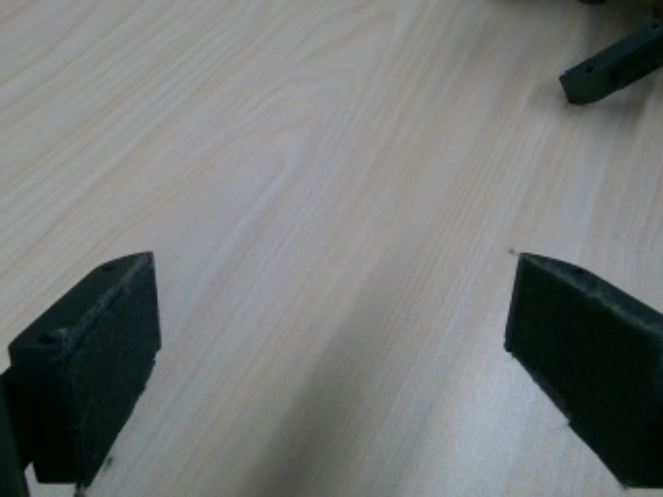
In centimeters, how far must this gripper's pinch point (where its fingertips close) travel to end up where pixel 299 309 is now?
5.3

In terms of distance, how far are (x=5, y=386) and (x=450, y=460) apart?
12.9 centimetres

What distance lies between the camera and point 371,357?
0.519 ft

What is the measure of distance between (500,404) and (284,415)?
2.86 inches

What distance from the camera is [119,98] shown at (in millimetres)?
202

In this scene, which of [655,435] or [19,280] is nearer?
[655,435]

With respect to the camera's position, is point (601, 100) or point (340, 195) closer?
point (340, 195)

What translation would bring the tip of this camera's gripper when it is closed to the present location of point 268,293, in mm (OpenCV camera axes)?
(-24, 9, 51)

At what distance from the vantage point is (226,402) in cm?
14.4

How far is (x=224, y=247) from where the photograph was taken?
171 millimetres

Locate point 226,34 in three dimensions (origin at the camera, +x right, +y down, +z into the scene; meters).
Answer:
(-0.055, -0.113, 0.232)

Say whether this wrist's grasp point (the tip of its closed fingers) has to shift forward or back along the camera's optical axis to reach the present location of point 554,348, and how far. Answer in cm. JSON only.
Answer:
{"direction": "back", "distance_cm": 2.7}

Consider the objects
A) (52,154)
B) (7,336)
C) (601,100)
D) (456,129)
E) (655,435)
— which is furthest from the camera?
(601,100)

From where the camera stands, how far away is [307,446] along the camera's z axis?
0.142 meters

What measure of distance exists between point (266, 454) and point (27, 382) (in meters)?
0.093

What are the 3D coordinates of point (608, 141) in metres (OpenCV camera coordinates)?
(0.131, -0.051, 0.224)

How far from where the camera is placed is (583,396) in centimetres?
8.0

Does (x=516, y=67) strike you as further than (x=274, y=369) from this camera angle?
Yes

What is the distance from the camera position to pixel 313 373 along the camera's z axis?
0.153 meters

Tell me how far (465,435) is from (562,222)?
0.101 m

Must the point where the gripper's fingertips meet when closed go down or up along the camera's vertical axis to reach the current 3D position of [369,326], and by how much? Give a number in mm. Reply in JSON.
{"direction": "down", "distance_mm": 20}

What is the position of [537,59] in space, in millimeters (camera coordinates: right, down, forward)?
(110, -102, 250)

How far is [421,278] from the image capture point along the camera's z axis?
0.176 metres

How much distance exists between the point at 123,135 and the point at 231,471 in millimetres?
145

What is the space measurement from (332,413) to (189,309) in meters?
0.061

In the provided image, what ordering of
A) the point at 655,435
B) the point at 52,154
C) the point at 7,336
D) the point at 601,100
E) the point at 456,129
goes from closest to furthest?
the point at 655,435, the point at 7,336, the point at 52,154, the point at 456,129, the point at 601,100

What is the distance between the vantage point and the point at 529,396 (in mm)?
159
